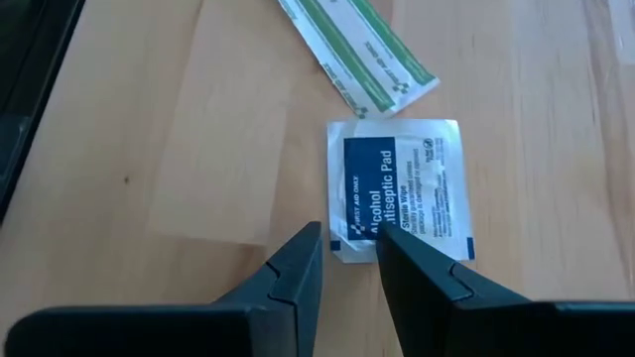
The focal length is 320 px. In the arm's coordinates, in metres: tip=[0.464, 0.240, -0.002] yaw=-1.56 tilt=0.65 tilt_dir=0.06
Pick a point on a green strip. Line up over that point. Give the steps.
Green strip: at (358, 50)
Spot straight below the gripper: (352, 233)
Gap right in the picture ~ 0.004 m
Gap up in the picture ~ 0.071 m
Picture right, in the arm's axes = (cos(yaw), sin(yaw)) = (cos(-1.56), sin(-1.56)) = (0.011, -1.000)
Picture up, in the arm's axes = (-sin(yaw), cos(yaw)) = (1.000, 0.011)
Move = gap right * picture right + gap up * picture up = 0.004 * (0.011, -1.000) + 0.071 * (1.000, 0.011) = (0.071, -0.003) m
New position = tip + move = (0.464, 0.240) + (0.071, -0.003) = (0.535, 0.237) m
Distance to move = sqrt(0.071**2 + (-0.003)**2) = 0.071 m
Already lined up (within 0.02 m)? 0.071 >= 0.02, so no
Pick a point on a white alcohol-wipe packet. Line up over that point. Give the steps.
White alcohol-wipe packet: at (403, 188)
Spot straight below the gripper: (352, 233)
Gap right in the picture ~ 0.018 m
Gap up in the picture ~ 0.015 m
Picture right, in the arm's axes = (cos(yaw), sin(yaw)) = (cos(-1.56), sin(-1.56)) = (0.011, -1.000)
Picture up, in the arm's axes = (-sin(yaw), cos(yaw)) = (1.000, 0.011)
Move = gap right * picture right + gap up * picture up = 0.018 * (0.011, -1.000) + 0.015 * (1.000, 0.011) = (0.015, -0.018) m
New position = tip + move = (0.464, 0.240) + (0.015, -0.018) = (0.479, 0.222) m
Distance to move = sqrt(0.015**2 + (-0.018)**2) = 0.023 m
Already lined up (within 0.02 m)? 0.023 >= 0.02, so no
